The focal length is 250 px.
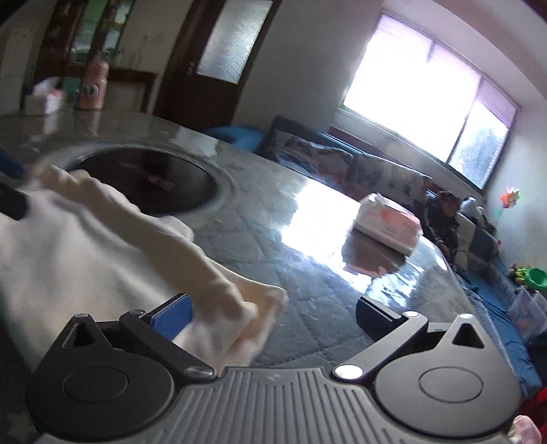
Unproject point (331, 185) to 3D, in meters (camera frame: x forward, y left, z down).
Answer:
(1.677, -0.393, -0.349)

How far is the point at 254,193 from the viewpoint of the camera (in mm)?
396

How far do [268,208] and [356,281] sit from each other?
16.3 cm

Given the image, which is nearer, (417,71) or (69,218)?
(69,218)

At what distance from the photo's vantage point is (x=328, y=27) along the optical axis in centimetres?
150.0

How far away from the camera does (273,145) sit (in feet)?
5.748

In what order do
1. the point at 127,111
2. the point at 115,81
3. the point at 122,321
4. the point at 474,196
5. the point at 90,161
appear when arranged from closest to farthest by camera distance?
the point at 122,321
the point at 90,161
the point at 127,111
the point at 115,81
the point at 474,196

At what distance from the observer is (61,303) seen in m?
0.101

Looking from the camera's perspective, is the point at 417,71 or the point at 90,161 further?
the point at 417,71

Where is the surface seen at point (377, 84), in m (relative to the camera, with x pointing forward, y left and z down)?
(2.184, -1.106, -1.623)

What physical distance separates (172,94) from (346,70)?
167.1cm

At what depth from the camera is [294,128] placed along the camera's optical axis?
181.2 cm

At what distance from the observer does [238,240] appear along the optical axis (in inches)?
10.53

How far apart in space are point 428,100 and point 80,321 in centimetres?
311.0

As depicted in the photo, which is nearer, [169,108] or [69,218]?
[69,218]

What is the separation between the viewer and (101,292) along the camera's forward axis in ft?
0.411

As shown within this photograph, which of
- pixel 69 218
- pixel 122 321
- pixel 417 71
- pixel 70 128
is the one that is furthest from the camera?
pixel 417 71

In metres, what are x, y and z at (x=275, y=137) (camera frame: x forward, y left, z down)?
(1.755, -0.015, -0.723)

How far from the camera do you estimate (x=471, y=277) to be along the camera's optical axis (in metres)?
1.514

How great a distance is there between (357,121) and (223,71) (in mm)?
1436

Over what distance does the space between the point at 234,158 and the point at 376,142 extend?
2.280 meters

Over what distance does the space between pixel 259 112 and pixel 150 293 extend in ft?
6.758

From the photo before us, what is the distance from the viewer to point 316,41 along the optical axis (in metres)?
1.575
